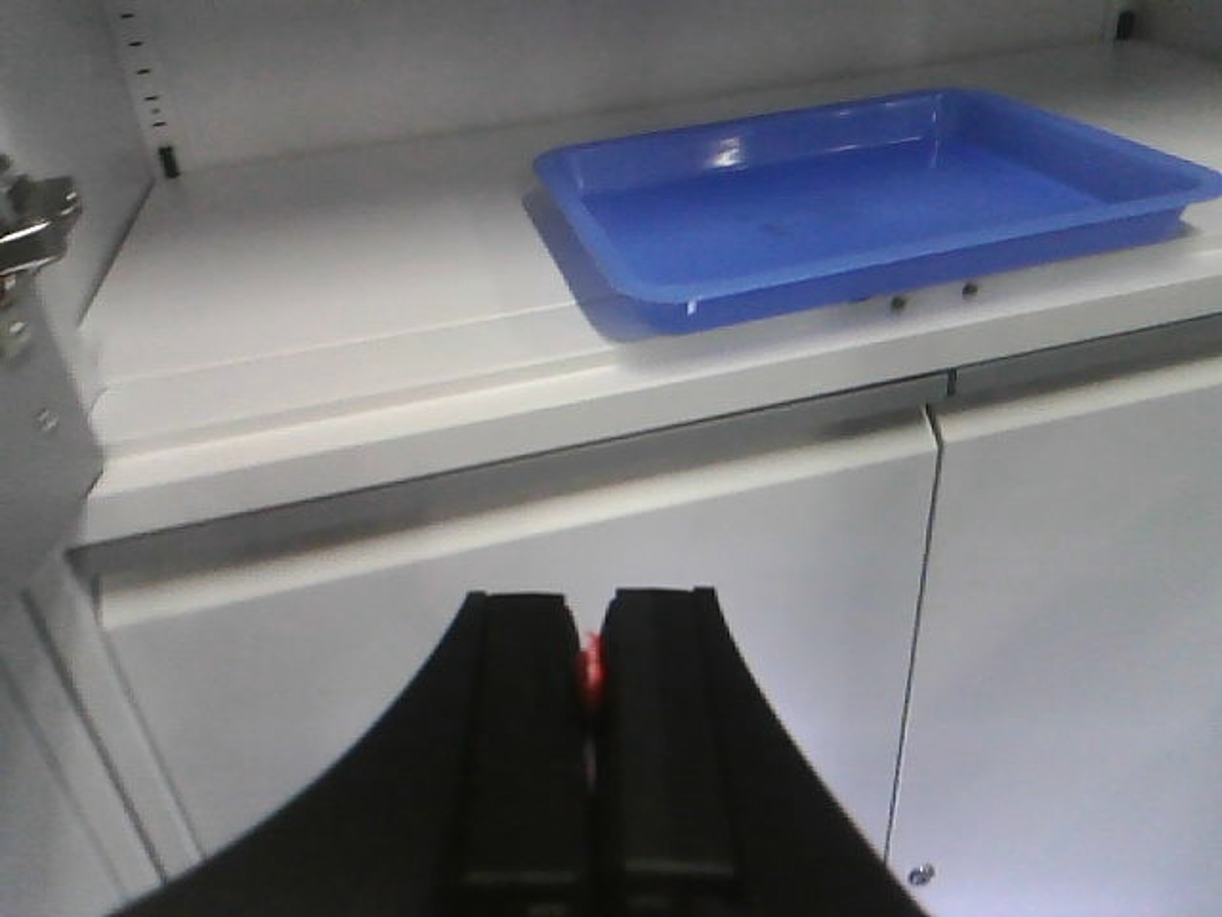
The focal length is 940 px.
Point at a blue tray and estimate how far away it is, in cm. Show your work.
Pixel: (753, 218)
Edge pixels: (582, 246), (1163, 153)
Span in pixels = √((1163 - 582)² + (246 - 153)²) = 588 px
Actual span ≈ 33.4 cm
Distance from the camera = focal length × actual span / span in pixels = 940 × 33.4 / 588 = 53.4 cm
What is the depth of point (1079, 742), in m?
0.665
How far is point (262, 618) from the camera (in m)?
0.435
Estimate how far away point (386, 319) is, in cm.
50.1
